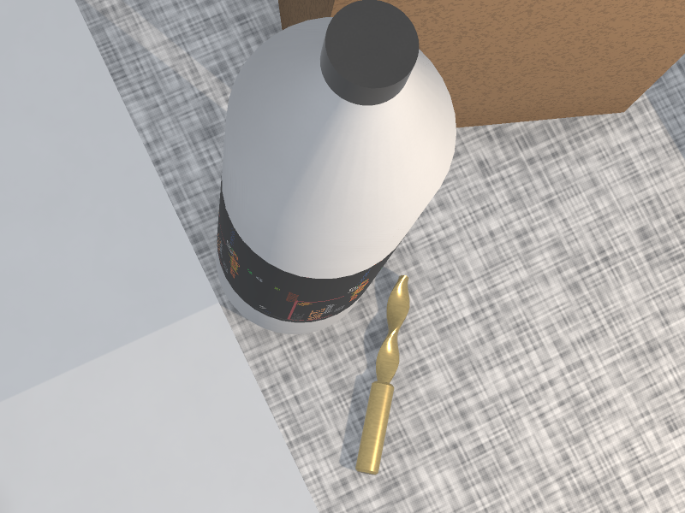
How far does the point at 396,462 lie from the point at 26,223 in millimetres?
881

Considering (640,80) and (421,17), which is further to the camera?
(640,80)

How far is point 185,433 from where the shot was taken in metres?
1.393

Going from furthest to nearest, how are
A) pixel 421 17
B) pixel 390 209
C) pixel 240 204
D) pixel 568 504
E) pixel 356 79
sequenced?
pixel 568 504 > pixel 421 17 > pixel 240 204 > pixel 390 209 > pixel 356 79

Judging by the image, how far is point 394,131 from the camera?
1.338ft

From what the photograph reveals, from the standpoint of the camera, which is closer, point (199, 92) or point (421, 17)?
point (421, 17)

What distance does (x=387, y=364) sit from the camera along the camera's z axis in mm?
661

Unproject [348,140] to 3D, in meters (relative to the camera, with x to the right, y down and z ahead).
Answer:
(0.002, -0.039, 0.405)

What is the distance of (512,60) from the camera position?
1.988 ft

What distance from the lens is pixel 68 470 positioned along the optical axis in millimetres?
1368

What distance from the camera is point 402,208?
17.33 inches

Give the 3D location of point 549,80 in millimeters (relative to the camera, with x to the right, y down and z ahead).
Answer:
(112, -95, 645)

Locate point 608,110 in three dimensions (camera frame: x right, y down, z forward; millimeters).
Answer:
(159, -87, 714)

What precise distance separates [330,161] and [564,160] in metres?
0.328

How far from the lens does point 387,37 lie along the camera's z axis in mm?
377

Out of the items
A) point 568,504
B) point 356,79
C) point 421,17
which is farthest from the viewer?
point 568,504

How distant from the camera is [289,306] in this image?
58.6 centimetres

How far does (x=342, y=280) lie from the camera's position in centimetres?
52.8

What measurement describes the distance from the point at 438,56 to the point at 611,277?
19.1 centimetres

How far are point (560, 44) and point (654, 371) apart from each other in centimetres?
21.0

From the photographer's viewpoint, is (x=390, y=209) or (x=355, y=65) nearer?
(x=355, y=65)

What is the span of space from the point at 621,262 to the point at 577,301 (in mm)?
36

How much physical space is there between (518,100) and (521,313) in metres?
0.122
